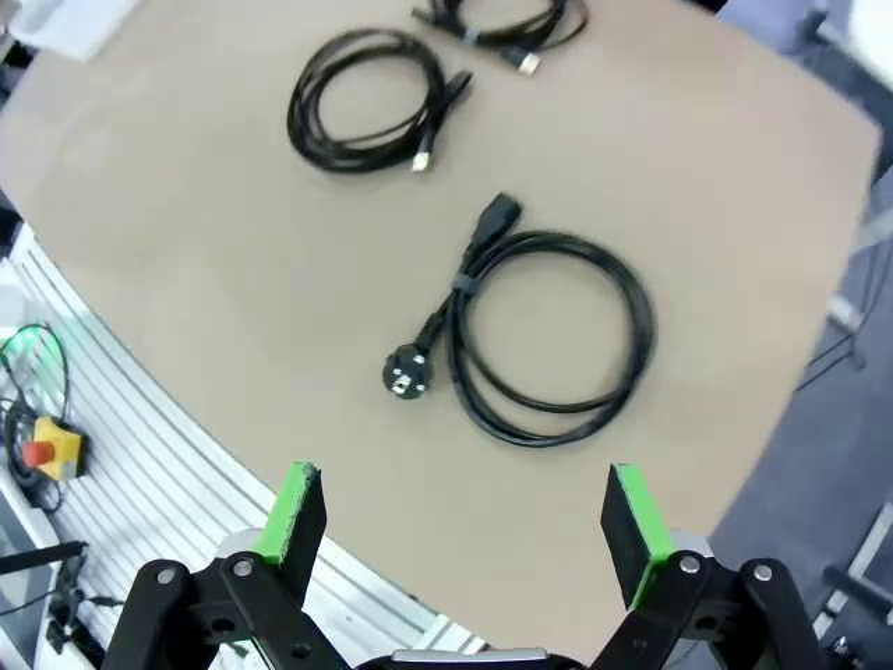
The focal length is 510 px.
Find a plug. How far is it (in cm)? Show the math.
Location: (408, 369)
Endpoints: (390, 354), (426, 390)
Size in the image = sqrt((426 - 390)**2 + (390 - 354)**2) = 51 px
Physical size ~ 3.5 cm
Depth = focal length * physical size / size in the image = 510 * 3.5 / 51 = 35.0 cm
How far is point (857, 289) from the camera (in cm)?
106.7
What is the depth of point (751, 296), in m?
0.35
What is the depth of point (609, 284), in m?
0.37
